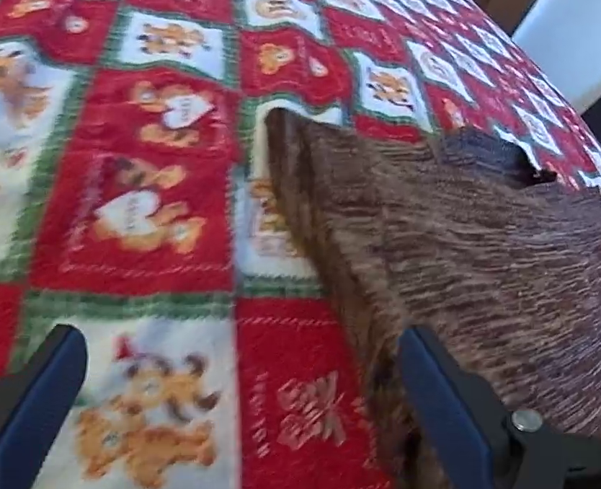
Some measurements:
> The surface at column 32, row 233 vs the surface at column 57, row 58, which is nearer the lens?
The surface at column 32, row 233.
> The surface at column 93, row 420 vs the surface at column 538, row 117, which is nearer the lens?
The surface at column 93, row 420.
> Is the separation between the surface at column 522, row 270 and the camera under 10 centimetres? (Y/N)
N.
